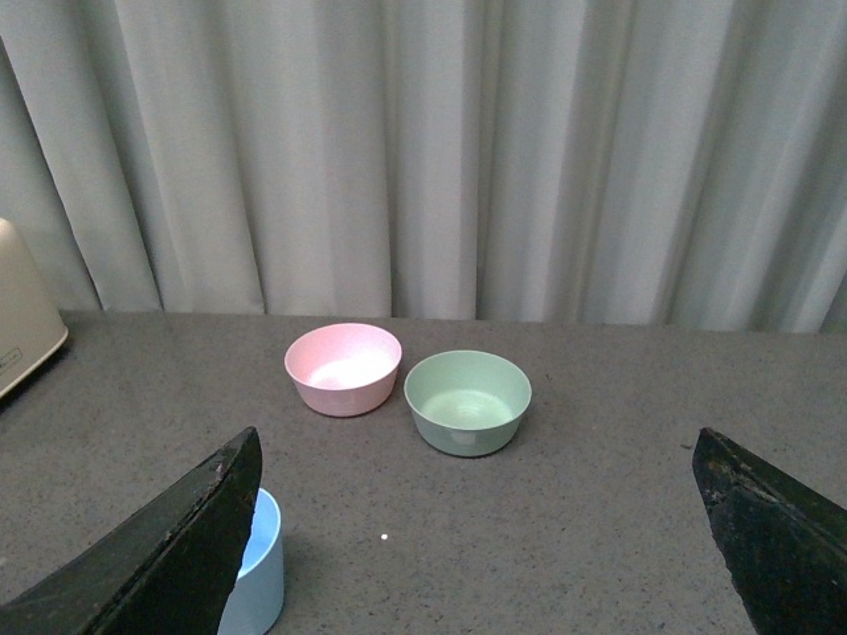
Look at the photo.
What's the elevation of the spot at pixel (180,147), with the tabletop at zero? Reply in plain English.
The spot at pixel (180,147) is 8.8in above the tabletop.
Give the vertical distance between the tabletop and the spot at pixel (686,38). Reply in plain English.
The spot at pixel (686,38) is 13.2in above the tabletop.
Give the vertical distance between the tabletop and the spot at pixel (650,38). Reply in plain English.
The spot at pixel (650,38) is 13.1in above the tabletop.
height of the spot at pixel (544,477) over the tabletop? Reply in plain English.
Relative to the tabletop, the height of the spot at pixel (544,477) is 0.0in.
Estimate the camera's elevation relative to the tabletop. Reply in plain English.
The camera is 13.7in above the tabletop.
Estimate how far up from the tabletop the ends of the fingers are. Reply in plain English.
To bring its tips level with the tabletop, the hand must descend 11.0in.
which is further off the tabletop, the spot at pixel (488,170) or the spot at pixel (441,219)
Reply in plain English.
The one that's higher is the spot at pixel (488,170).
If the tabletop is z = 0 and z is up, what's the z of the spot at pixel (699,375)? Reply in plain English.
Relative to the tabletop, the height of the spot at pixel (699,375) is 0.0in.
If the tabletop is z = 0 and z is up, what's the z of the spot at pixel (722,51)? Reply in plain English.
Relative to the tabletop, the height of the spot at pixel (722,51) is 12.7in.
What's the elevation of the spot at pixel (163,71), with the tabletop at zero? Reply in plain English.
Relative to the tabletop, the height of the spot at pixel (163,71) is 11.9in.
